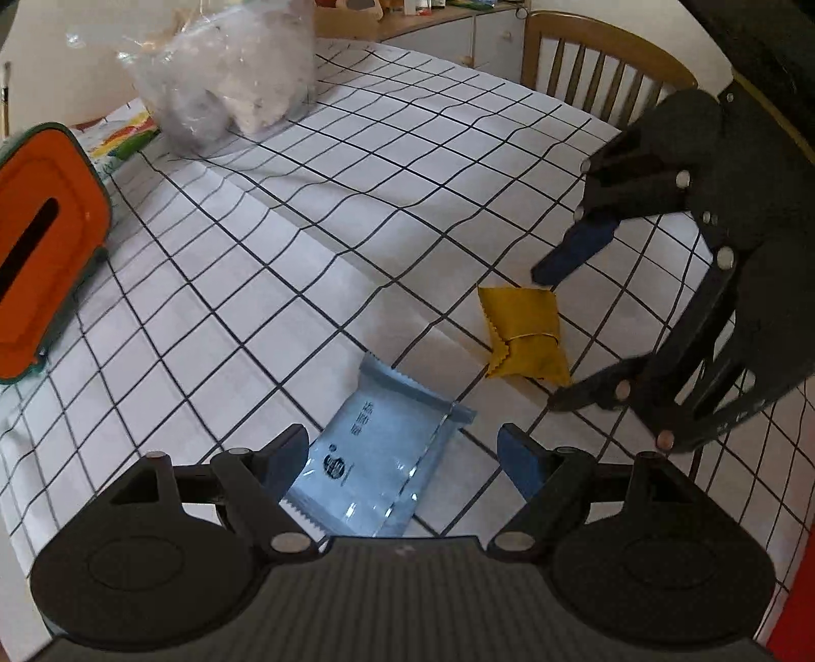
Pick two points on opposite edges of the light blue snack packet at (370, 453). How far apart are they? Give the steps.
Real size ≈ 5.1 cm
Opposite edges: (326, 427), (425, 486)
Size in pixels = √((425 − 326)² + (486 − 427)²) = 115 px
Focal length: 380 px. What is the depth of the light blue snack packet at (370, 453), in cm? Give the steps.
Depth = focal length × real size ÷ size in pixels = 380 × 5.1 ÷ 115 = 16.9 cm
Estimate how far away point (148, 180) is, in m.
0.310
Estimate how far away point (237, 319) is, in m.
0.220
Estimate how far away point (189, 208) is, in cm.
27.9
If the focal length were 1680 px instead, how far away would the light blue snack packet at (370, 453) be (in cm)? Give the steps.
Depth = focal length × real size ÷ size in pixels = 1680 × 5.1 ÷ 115 = 74.5 cm
